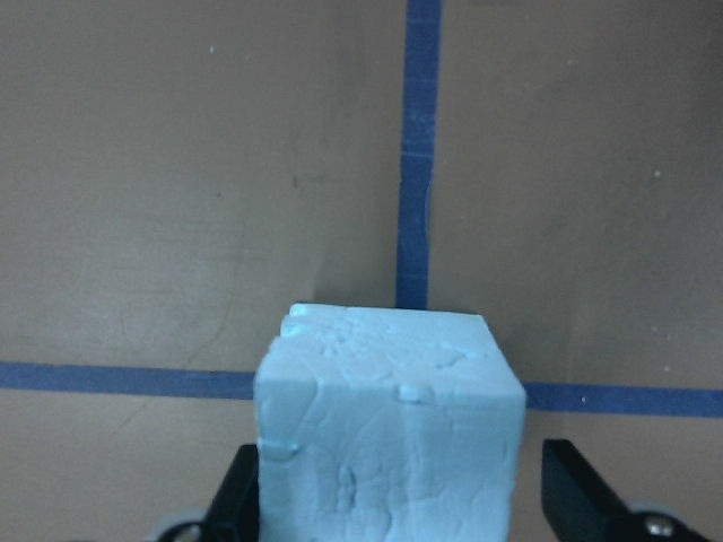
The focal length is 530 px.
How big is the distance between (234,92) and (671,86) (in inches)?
4.95

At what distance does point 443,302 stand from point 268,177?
2.61 inches

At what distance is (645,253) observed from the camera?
0.160 m

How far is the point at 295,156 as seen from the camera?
15.7cm

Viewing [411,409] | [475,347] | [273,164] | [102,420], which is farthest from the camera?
[102,420]

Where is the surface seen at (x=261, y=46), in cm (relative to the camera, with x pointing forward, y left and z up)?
(15.1, 2.9, 6.4)

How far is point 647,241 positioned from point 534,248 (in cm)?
3.4

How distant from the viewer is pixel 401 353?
13.0 cm

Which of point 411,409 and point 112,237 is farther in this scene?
point 112,237

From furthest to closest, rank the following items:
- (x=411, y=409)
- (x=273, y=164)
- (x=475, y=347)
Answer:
(x=273, y=164) > (x=475, y=347) > (x=411, y=409)

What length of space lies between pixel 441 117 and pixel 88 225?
113 millimetres

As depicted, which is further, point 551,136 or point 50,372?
point 50,372

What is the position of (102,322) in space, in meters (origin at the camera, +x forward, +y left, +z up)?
(0.171, 0.085, -0.017)

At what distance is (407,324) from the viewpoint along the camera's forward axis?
0.495 ft

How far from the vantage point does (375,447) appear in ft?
0.373

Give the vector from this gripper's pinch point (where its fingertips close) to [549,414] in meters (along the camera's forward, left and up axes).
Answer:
(0.013, -0.049, 0.010)

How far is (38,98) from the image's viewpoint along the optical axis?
0.512 feet

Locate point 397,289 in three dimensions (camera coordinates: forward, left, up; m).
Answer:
(0.165, -0.010, -0.006)

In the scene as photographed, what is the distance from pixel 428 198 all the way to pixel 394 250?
19 millimetres

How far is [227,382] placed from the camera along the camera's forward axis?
17.5 cm

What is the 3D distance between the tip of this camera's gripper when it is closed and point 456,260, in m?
0.063

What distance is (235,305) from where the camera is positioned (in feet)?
0.552

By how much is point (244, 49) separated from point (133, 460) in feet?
0.463

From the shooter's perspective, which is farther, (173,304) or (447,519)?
(173,304)

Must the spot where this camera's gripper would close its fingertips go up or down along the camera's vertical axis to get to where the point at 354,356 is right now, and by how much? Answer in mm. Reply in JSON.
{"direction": "up", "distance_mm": 37}

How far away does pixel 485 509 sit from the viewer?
11.6 cm

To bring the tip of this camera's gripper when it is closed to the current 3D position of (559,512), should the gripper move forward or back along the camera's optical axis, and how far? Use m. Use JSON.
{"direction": "back", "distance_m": 0.025}
